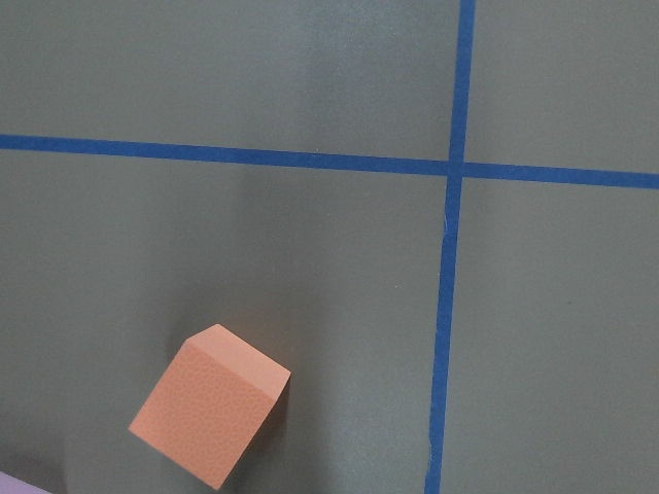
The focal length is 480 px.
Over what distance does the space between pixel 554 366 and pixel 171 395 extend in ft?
0.799

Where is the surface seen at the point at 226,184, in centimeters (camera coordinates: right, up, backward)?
(-7.1, 4.2, -32.6)

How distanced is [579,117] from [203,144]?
25.4 cm

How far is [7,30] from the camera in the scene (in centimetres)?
33.2

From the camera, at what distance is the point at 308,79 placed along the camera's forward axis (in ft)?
1.061

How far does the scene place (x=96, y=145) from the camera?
329 mm

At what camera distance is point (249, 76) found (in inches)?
12.80

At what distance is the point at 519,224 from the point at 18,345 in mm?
356

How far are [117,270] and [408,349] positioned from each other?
0.207m

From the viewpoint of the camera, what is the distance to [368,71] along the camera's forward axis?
32.2 cm

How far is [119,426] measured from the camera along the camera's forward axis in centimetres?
32.9

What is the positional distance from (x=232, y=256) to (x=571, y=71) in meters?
0.260

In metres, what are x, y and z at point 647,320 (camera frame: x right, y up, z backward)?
(0.211, -0.050, -0.315)

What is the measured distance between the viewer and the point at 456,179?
319mm

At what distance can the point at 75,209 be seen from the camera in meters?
0.330

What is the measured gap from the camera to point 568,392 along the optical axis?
1.040ft

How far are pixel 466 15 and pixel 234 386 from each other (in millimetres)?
278

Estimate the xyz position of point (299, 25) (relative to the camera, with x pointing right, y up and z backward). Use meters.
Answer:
(-0.021, 0.150, -0.324)
